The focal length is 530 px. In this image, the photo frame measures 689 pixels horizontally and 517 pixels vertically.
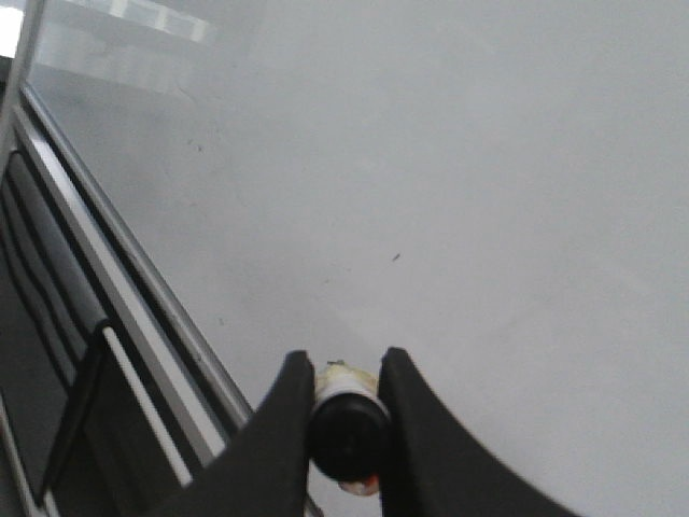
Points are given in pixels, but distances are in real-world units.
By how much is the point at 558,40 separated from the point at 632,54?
3.3 cm

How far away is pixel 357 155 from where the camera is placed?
311mm

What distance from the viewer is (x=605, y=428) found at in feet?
0.716

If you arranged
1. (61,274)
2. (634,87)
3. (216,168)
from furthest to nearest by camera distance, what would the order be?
1. (61,274)
2. (216,168)
3. (634,87)

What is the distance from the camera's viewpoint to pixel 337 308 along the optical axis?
12.61 inches

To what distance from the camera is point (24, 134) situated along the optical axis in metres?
0.711

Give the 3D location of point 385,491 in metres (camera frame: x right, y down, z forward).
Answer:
(0.007, 0.045, 0.097)

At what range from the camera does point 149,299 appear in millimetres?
483

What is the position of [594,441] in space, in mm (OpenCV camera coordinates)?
(102, 80, 221)

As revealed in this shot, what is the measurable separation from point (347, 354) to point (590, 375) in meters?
0.138

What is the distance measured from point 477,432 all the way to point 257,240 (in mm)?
197

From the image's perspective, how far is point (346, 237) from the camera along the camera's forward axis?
1.039 ft

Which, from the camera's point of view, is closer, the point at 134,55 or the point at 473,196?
the point at 473,196

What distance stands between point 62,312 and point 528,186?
0.553 metres

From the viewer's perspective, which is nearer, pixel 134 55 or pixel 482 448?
pixel 482 448

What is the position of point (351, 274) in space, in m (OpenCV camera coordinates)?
(0.002, 0.016, 0.313)

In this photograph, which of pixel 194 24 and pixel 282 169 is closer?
pixel 282 169

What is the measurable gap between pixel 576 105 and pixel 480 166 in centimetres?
5.0

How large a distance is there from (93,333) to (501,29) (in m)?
0.486

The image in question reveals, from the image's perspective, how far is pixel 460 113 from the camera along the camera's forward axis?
0.266m

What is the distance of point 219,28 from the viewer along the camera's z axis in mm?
416

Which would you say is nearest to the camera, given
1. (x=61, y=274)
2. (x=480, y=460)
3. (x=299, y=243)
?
(x=480, y=460)

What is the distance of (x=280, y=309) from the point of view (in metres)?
0.356
